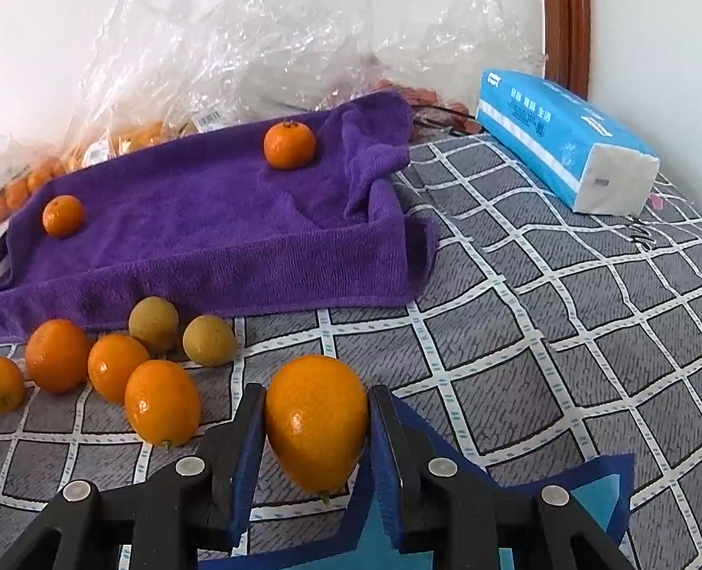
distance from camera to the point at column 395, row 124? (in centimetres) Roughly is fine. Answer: Depth: 32 centimetres.
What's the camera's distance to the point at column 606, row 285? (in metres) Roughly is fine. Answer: Depth: 0.17 metres.
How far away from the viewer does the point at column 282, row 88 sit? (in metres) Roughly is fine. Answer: Close to 0.34 metres.
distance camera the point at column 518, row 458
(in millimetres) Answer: Its depth is about 117 millimetres.
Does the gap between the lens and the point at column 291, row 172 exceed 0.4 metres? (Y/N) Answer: N.
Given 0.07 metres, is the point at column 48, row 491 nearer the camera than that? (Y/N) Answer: N.
